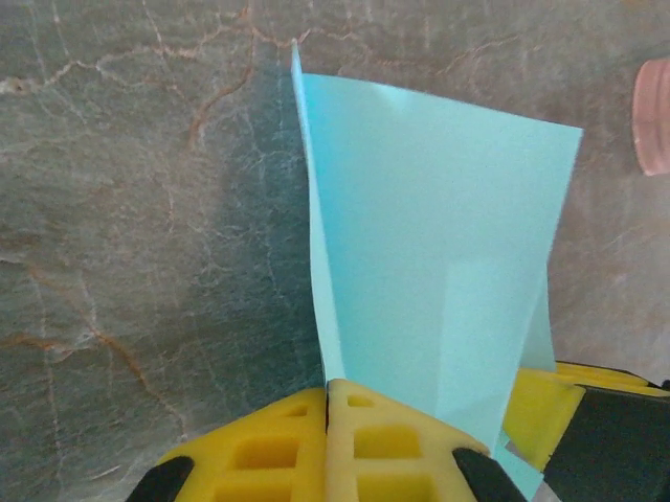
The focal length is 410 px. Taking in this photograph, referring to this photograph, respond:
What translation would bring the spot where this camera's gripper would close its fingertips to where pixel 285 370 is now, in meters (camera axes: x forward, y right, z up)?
(0.031, -0.015, -0.001)

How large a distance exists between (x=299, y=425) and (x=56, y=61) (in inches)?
3.49

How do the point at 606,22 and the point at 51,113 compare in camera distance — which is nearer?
the point at 51,113

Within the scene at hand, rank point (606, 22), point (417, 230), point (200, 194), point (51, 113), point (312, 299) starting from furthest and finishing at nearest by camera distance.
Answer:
point (606, 22), point (417, 230), point (312, 299), point (200, 194), point (51, 113)

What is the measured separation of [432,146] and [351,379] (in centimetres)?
9.1

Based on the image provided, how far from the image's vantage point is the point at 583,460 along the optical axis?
14.2 centimetres

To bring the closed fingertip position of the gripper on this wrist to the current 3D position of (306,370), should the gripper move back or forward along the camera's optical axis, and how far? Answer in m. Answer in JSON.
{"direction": "forward", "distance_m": 0.036}

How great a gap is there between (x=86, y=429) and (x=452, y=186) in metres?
0.142

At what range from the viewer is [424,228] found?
0.155 meters

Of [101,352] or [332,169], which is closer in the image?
[101,352]

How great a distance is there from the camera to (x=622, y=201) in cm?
30.5

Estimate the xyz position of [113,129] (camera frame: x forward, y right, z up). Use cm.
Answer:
(9.3, -4.9, 2.8)

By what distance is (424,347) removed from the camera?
161 millimetres

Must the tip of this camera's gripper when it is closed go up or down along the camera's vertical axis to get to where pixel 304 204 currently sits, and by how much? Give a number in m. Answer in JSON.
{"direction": "up", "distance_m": 0.049}

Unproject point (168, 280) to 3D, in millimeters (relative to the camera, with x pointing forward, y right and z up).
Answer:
(102, -40, -7)

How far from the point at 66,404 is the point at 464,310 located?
0.140 metres

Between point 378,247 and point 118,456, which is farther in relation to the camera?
point 378,247

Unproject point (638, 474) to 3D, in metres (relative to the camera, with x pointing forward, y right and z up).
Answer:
(0.136, 0.103, -0.074)

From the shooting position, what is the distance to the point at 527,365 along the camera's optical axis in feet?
0.608

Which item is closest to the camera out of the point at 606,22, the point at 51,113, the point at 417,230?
the point at 51,113

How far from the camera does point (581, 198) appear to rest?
0.257 m

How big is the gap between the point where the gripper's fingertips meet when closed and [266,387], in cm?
3.4

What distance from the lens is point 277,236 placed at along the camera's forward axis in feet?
0.396

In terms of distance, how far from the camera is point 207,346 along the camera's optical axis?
0.109m

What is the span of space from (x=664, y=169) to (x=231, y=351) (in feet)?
1.234

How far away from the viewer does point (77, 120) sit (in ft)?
0.290

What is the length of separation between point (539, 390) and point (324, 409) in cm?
11.5
